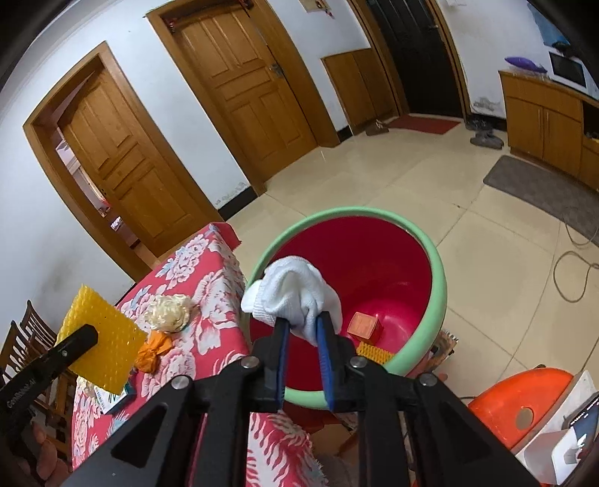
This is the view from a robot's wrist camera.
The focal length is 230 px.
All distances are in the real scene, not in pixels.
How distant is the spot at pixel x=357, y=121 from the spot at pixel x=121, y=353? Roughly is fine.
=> Around 2.48 metres, point to point.
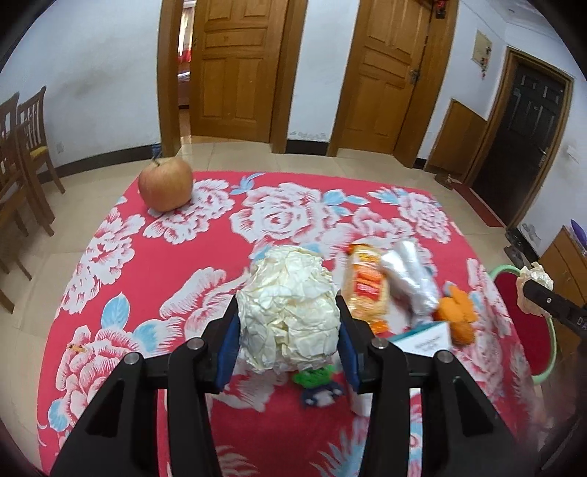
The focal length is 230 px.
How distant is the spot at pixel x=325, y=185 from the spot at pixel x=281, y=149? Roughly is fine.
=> Around 1.51 metres, point to point.
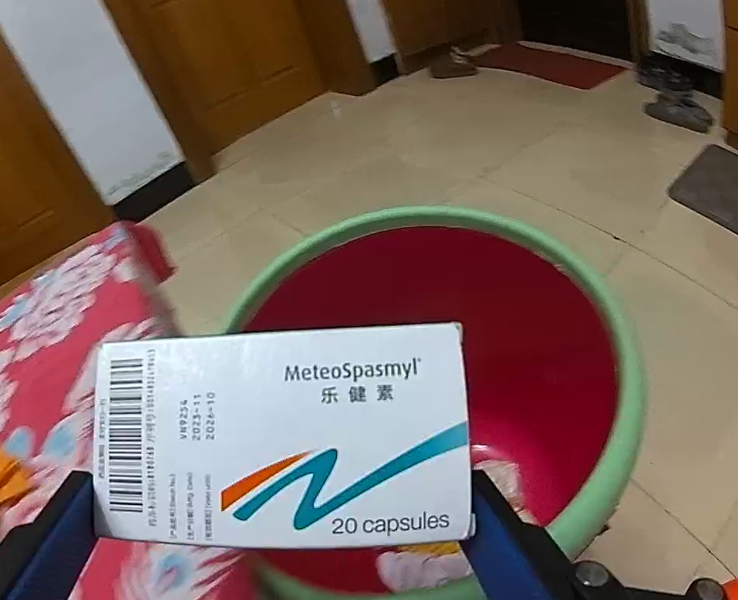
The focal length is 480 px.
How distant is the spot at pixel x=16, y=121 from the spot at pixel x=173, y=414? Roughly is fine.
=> Around 1.97 metres, point to point.
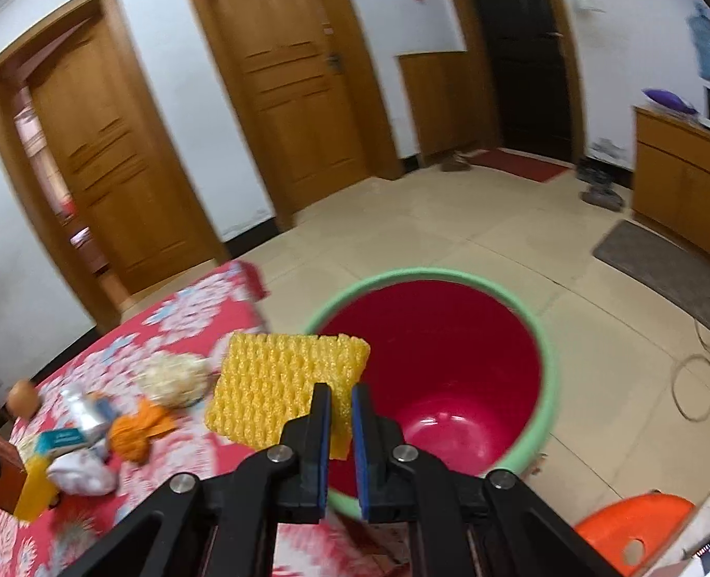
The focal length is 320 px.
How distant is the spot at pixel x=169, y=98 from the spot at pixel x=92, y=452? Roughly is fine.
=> Around 1.74 metres, point to point.
